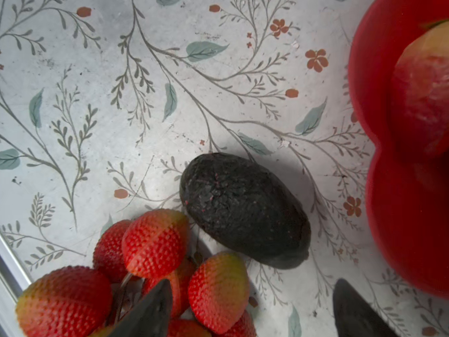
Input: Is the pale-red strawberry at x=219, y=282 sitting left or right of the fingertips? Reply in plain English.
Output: To line up with the pale-red strawberry at x=219, y=282, the gripper must shift left.
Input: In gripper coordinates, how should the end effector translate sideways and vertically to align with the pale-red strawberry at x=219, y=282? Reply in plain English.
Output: The alignment correction needed for the pale-red strawberry at x=219, y=282 in the tool frame is 1.8 centimetres to the left and 2.1 centimetres down.
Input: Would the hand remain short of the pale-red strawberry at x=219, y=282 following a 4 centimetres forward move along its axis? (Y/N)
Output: N
